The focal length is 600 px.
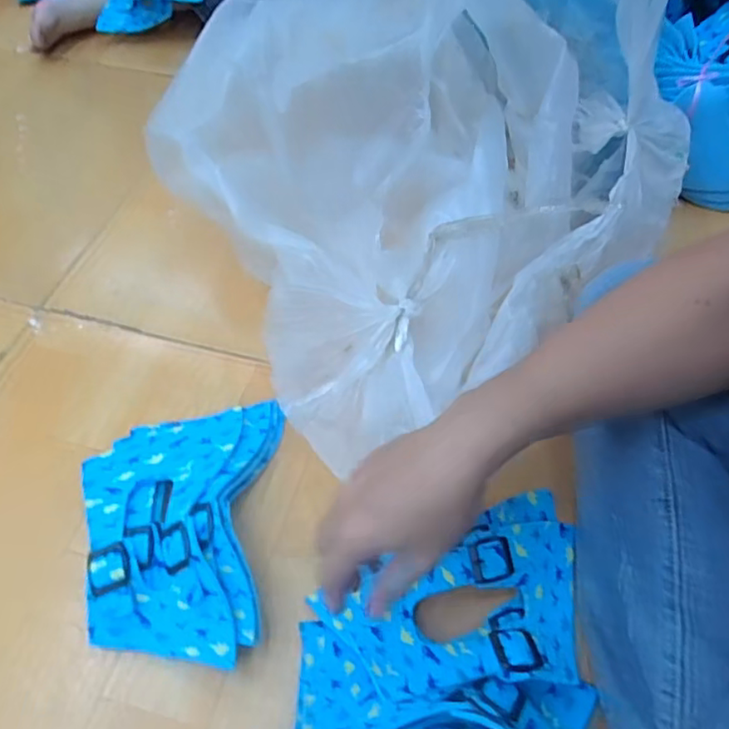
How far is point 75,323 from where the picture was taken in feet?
2.03

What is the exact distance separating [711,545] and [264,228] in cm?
42.2

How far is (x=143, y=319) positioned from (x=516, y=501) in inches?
15.86

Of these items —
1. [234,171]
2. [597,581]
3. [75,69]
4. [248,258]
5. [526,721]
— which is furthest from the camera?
[75,69]

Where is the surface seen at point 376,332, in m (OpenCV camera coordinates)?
(0.012, -0.031, 0.527)

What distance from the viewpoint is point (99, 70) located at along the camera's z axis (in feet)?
2.82

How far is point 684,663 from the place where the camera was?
37.6cm

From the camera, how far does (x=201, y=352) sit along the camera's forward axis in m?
0.60

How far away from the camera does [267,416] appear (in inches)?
21.40

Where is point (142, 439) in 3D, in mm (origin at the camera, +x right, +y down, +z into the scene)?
(-184, 59, 530)

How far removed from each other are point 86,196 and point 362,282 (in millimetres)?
384

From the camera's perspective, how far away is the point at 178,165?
21.48 inches

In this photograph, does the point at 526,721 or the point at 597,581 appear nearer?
the point at 526,721

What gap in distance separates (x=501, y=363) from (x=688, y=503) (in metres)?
0.15

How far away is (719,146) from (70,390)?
711 millimetres

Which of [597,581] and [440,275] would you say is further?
[440,275]

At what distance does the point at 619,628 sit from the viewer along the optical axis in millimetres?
409

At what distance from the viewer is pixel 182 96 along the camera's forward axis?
0.52 meters

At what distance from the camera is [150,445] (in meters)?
0.53

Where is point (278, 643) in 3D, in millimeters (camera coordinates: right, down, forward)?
(-60, 198, 463)

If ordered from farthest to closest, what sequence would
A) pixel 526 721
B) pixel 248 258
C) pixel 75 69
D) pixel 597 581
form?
pixel 75 69 → pixel 248 258 → pixel 597 581 → pixel 526 721

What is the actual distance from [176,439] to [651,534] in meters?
0.37

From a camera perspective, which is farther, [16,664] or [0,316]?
[0,316]
